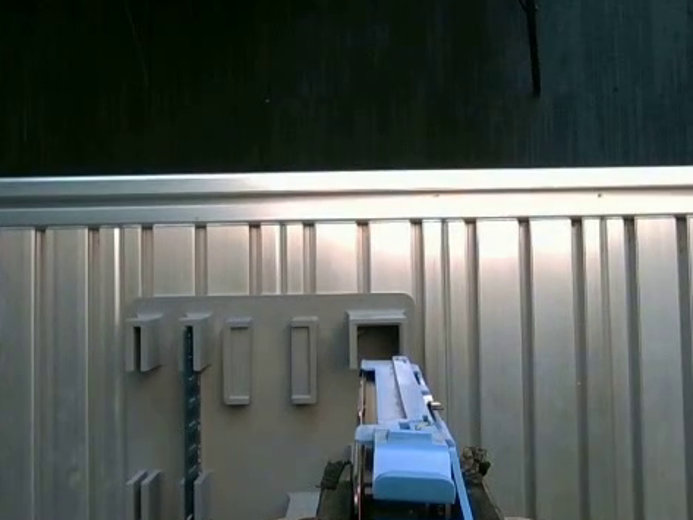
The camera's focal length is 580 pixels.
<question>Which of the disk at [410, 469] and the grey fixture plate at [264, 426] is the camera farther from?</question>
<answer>the grey fixture plate</answer>
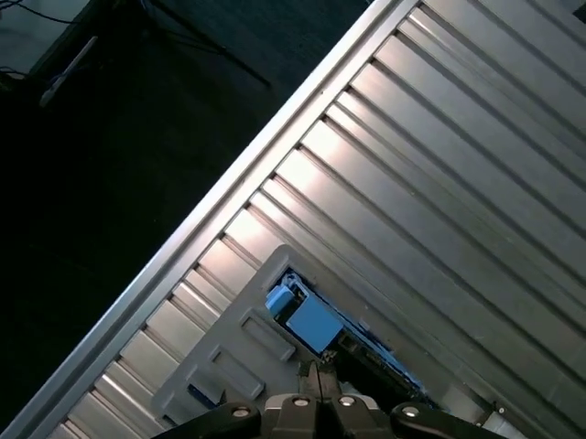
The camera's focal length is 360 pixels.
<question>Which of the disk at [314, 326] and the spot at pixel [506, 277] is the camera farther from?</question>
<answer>the spot at pixel [506, 277]</answer>
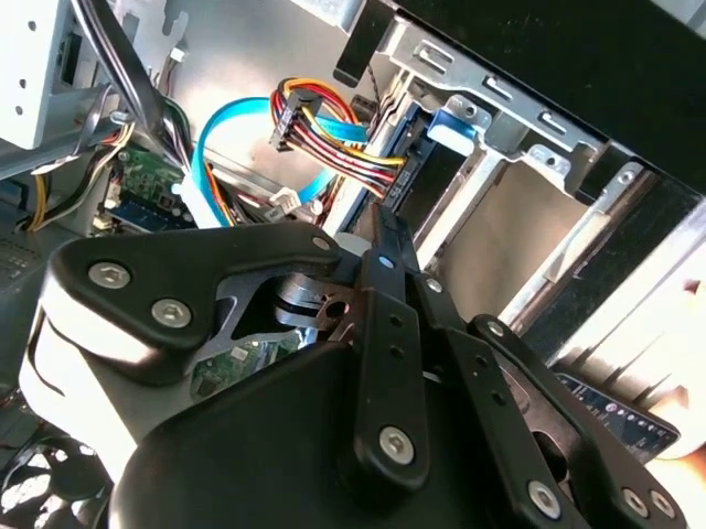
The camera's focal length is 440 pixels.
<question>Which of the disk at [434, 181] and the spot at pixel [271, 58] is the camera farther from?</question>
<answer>the spot at pixel [271, 58]</answer>
